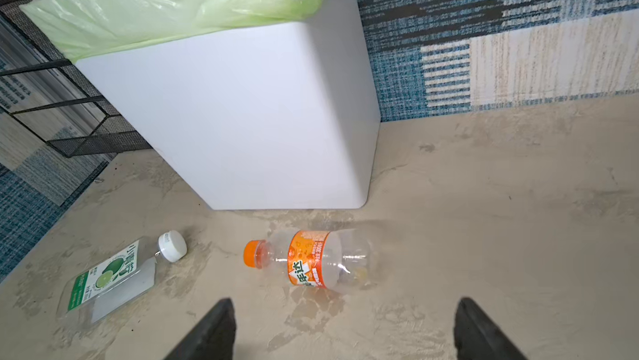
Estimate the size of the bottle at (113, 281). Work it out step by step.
Physical size ≈ 21.6 cm
Endpoints: (57, 318), (182, 237)
Size in the image = sqrt((182 - 57)^2 + (318 - 237)^2) = 149 px
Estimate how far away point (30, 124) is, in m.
0.638
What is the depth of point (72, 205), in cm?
64.1
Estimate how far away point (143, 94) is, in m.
0.336
